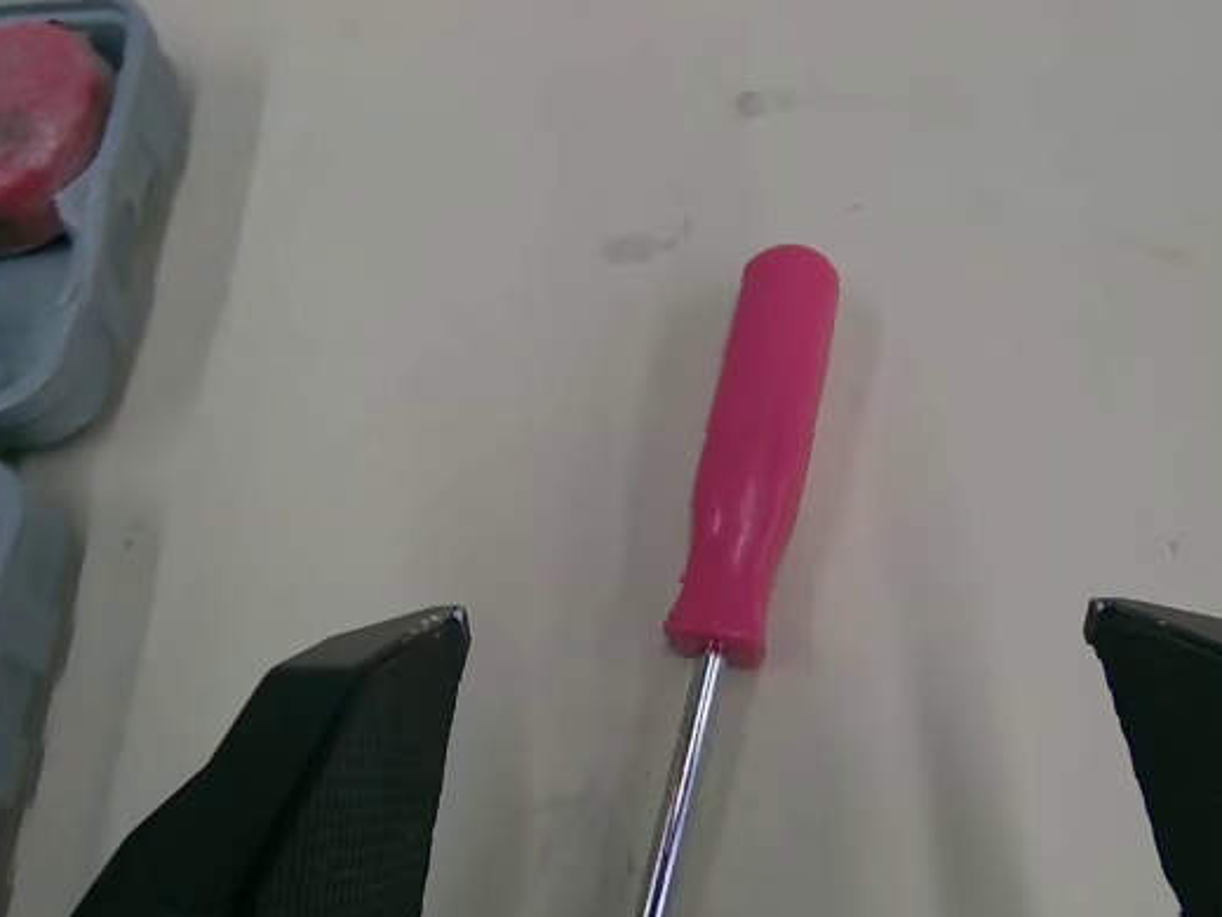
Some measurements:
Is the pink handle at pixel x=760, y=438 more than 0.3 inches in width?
Yes

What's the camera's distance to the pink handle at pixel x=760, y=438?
0.162 meters

